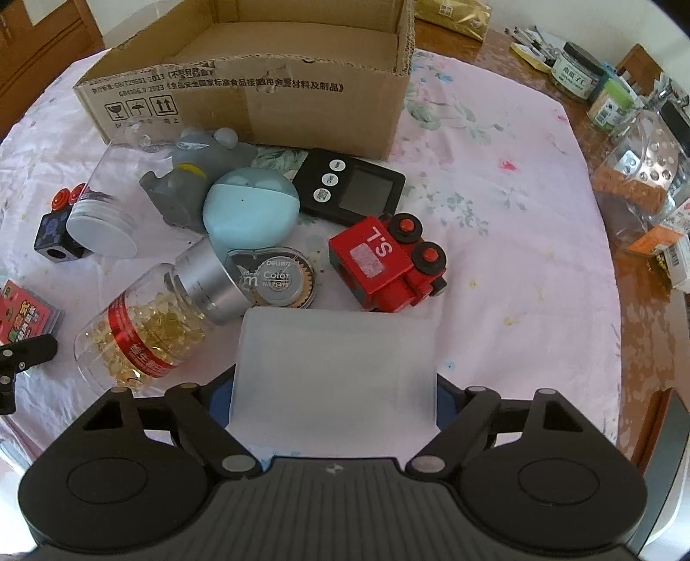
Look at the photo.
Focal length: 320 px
For my depth test, please say which of the frosted white plastic box at (334, 367) and the grey toy at (189, 181) is the farther object. -> It would be the grey toy.
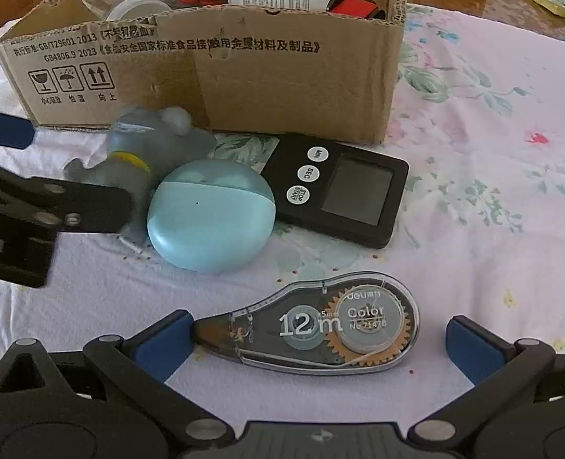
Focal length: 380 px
For my depth test, please say which of the pink floral cloth at (516, 162) and the light blue round case at (209, 221) is the farther object. -> It would be the pink floral cloth.
